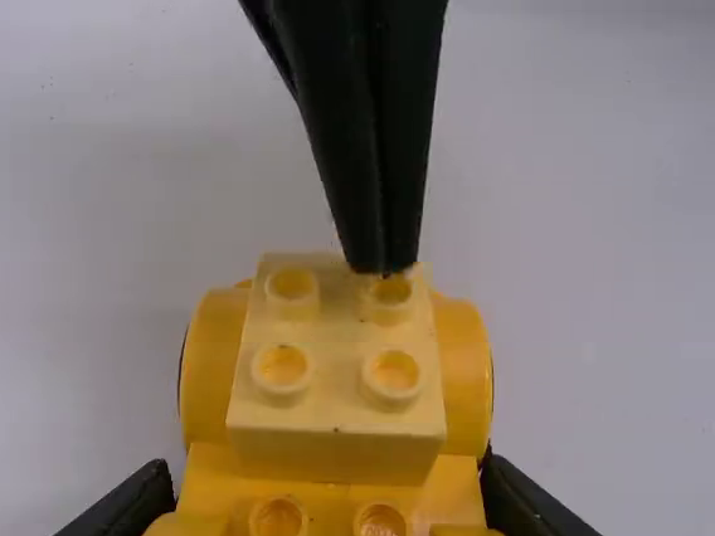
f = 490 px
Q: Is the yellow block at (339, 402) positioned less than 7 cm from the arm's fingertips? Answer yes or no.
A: yes
